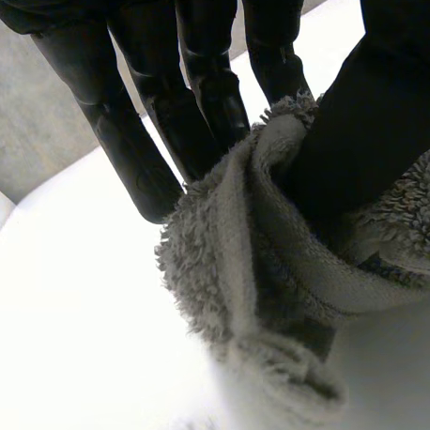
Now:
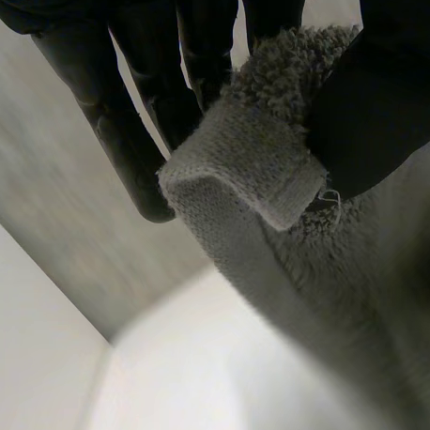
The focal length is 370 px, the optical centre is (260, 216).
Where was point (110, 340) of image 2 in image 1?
[17, 203]
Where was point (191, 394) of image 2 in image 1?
[68, 241]
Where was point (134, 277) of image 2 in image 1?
[38, 139]
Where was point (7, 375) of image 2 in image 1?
out of view
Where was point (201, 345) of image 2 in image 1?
[92, 200]
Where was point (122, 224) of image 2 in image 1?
[16, 77]
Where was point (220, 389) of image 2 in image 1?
[92, 233]
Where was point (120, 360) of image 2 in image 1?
[22, 221]
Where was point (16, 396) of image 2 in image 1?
out of view
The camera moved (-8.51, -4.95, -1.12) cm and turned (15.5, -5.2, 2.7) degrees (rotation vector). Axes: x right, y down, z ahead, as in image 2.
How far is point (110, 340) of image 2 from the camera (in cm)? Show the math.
Match in image 1: (17, 203)
Lens distortion: small
Corrected for the turn = (17, 203) rotated by (-15.5, 5.2, -2.7) degrees = (58, 313)
Disparity in x = 58 - 110 = -52 px
Pixels from centre = 58 - 260 = -202 px
Depth = (focal length × move right - pixels from centre × move ahead) / disparity = (370 × (-8.51) - (-202) × (-1.12)) / (-52) = (-3148.7 - 226.24) / (-52) = -3374.94 / (-52) = 64.9 cm
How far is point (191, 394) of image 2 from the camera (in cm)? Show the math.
Match in image 1: (68, 241)
Lens distortion: small
Corrected for the turn = (68, 241) rotated by (-15.5, 5.2, -2.7) degrees = (103, 351)
Disparity in x = 103 - 191 = -88 px
Pixels from centre = 103 - 260 = -157 px
Depth = (focal length × move right - pixels from centre × move ahead) / disparity = (370 × (-8.51) - (-157) × (-1.12)) / (-88) = (-3148.7 - 175.84) / (-88) = -3324.54 / (-88) = 37.8 cm
